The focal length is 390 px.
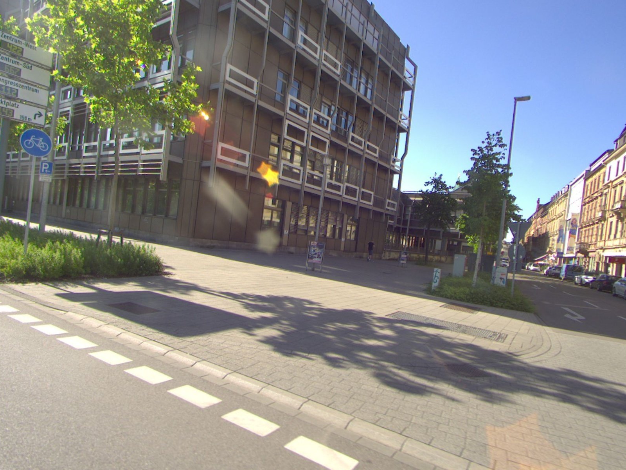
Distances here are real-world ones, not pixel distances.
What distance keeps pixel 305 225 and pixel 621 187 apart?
38.8 m

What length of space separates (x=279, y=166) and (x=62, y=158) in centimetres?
1641

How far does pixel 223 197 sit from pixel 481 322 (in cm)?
1637

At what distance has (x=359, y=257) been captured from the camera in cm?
3538

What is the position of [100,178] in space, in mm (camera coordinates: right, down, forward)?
(-13502, -3458, 24574)

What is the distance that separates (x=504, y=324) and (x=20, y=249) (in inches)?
463

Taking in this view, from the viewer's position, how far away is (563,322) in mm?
11877

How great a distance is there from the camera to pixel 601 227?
1926 inches

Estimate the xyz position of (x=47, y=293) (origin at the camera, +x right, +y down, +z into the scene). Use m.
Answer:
(-5.11, 1.07, 7.38)

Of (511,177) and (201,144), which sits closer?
(511,177)

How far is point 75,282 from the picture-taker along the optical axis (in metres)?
8.66

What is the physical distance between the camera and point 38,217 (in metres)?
33.2

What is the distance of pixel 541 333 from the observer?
361 inches

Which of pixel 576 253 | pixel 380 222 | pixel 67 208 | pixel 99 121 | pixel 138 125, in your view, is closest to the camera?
pixel 138 125

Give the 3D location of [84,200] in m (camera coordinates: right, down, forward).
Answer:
(-16.92, -2.43, 28.63)

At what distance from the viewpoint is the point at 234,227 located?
2310cm

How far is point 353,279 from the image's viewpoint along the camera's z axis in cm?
1575

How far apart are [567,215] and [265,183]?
68.2 m

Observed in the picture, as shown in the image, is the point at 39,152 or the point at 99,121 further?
the point at 99,121

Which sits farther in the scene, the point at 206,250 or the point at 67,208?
the point at 67,208

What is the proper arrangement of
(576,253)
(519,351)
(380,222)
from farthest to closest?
(576,253) > (380,222) > (519,351)

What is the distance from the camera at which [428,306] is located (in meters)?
10.8

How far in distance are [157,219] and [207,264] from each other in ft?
28.6
